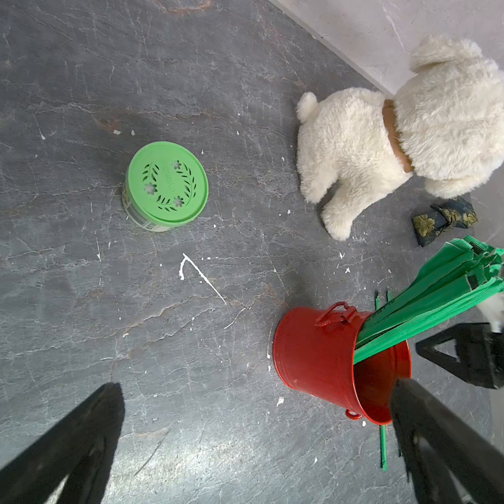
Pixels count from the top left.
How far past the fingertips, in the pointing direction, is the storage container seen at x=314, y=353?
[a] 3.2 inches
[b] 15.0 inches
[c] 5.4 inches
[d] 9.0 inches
[c]
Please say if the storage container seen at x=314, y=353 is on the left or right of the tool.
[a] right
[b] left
[a]
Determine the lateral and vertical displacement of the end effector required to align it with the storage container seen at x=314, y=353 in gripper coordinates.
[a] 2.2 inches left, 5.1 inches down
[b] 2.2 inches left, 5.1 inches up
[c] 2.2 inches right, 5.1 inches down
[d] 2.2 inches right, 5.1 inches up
[c]
